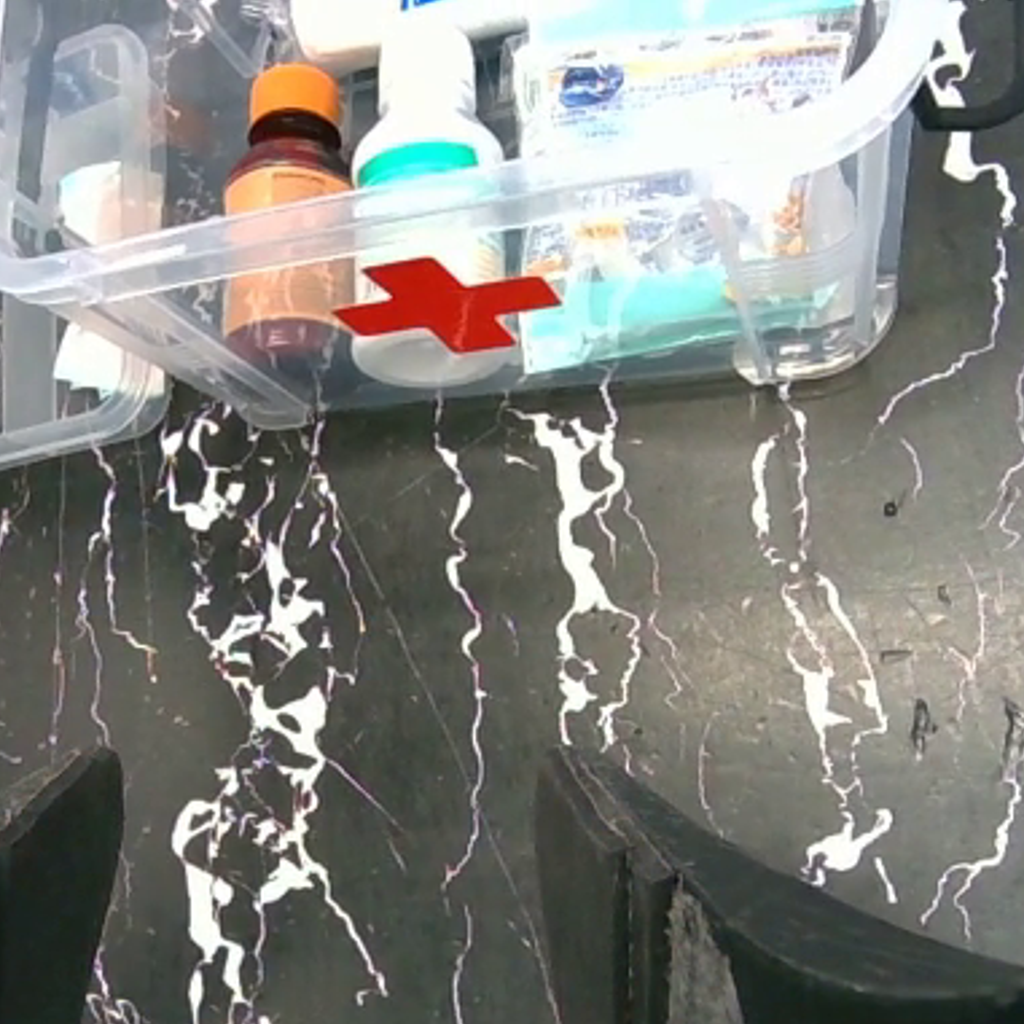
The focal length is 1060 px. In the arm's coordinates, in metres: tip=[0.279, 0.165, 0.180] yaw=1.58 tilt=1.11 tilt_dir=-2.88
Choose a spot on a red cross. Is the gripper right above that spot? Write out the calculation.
Red cross: pixel (425, 299)
Where the gripper would land: (610, 794)
Offset right in the picture ≈ -0.023 m
Offset up in the picture ≈ 0.120 m
Picture right, in the arm's axes = (cos(yaw), sin(yaw)) = (cos(1.58), sin(1.58)) = (-0.009, 1.000)
Picture up, in the arm's axes = (-sin(yaw), cos(yaw)) = (-1.000, -0.009)
Move = offset right × picture right + offset up × picture up = -0.023 × (-0.009, 1.000) + 0.120 × (-1.000, -0.009) = (-0.120, -0.024) m
New position = tip + move = (0.279, 0.165) + (-0.120, -0.024) = (0.159, 0.141) m
Distance to move = √((-0.120)² + (-0.024)²) = 0.122 m
Lined up (within 0.02 m)? 0.122 ≥ 0.02, so no
